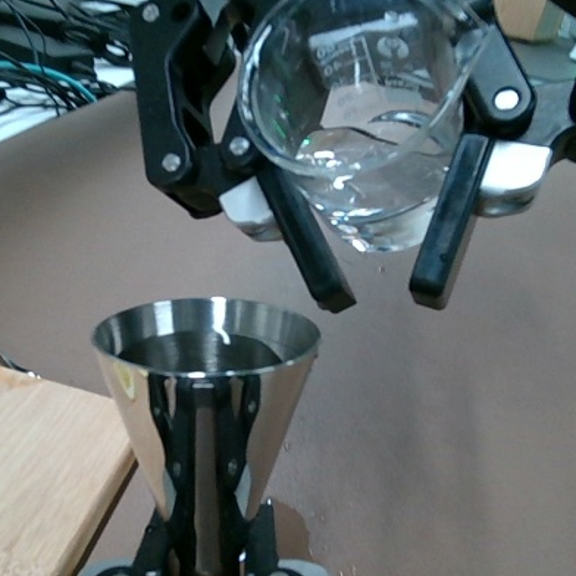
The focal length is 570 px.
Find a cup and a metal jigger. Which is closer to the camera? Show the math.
Cup: at (359, 59), depth ≈ 15.5 cm
Metal jigger: at (232, 396), depth ≈ 9.7 cm
Depths: 9.7 < 15.5
Answer: metal jigger
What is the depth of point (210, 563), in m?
0.119
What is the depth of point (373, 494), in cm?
27.0
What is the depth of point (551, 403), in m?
0.350
